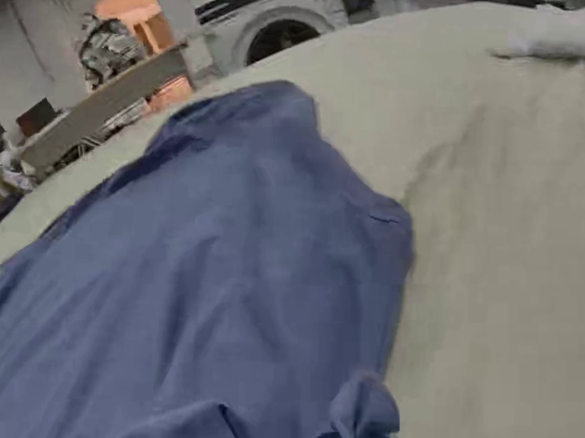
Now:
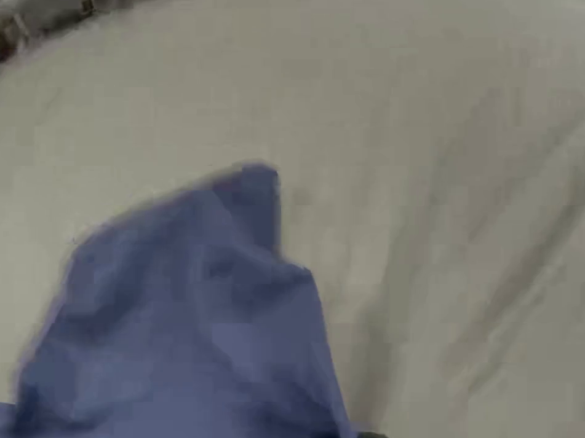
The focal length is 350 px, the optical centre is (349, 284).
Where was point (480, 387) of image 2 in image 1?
[337, 135]
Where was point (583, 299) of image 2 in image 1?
[386, 101]
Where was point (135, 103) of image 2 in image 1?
hidden
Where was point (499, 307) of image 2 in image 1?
[342, 117]
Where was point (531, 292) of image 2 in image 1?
[358, 109]
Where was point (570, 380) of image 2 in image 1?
[382, 119]
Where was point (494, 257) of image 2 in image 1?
[339, 108]
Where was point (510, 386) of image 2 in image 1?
[351, 130]
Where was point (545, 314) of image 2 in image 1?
[365, 111]
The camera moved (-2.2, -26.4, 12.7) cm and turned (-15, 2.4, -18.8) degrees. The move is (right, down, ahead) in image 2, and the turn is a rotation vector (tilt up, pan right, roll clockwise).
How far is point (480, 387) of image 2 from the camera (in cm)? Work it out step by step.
Match in image 1: (337, 135)
Lens distortion: too large to triangulate
Estimated depth: about 14.5 cm
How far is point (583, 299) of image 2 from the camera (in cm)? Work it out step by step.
Match in image 1: (386, 101)
Lens distortion: too large to triangulate
Estimated depth: about 15.9 cm
